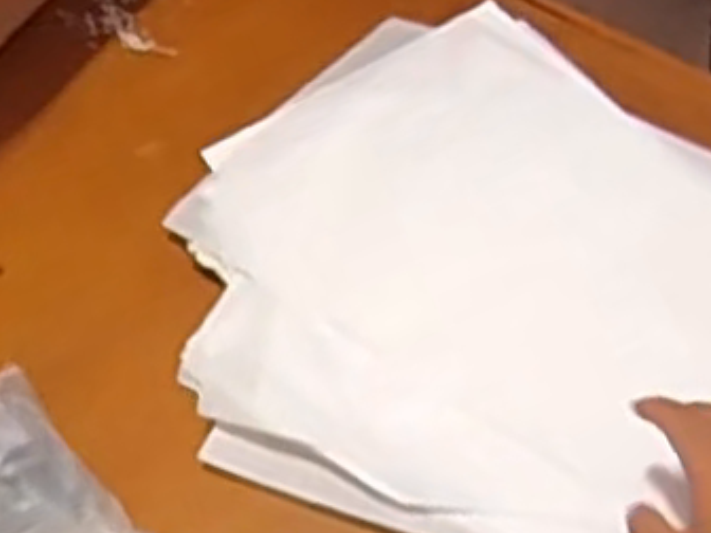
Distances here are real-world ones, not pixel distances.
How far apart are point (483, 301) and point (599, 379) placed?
0.268ft

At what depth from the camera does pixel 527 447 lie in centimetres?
67.5

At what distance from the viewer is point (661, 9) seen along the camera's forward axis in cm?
202.0

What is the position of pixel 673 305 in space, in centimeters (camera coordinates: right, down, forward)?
(17.2, 2.1, 71.8)

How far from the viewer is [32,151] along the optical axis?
0.851 m

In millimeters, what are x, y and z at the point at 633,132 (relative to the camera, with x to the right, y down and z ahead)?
(163, -79, 783)

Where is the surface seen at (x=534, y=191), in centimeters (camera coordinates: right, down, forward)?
(10.4, -4.4, 78.0)

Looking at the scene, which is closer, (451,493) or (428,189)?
(451,493)

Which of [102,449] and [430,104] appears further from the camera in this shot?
[430,104]

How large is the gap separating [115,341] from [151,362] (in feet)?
0.100

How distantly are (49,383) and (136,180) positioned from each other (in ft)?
0.458

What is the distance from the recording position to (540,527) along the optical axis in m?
0.643

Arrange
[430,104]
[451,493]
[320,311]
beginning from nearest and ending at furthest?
1. [451,493]
2. [320,311]
3. [430,104]

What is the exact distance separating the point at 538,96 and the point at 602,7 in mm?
1322

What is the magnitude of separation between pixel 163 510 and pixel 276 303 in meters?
0.127

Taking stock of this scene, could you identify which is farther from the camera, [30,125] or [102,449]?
[30,125]

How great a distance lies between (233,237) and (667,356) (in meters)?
0.251

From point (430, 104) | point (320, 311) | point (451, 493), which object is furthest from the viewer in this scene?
point (430, 104)

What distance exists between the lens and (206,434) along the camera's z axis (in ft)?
2.305

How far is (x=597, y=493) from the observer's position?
64.9 cm

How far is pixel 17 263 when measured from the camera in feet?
2.637

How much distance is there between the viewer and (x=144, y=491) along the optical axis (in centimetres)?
69.5

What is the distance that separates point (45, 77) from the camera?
89.0 centimetres
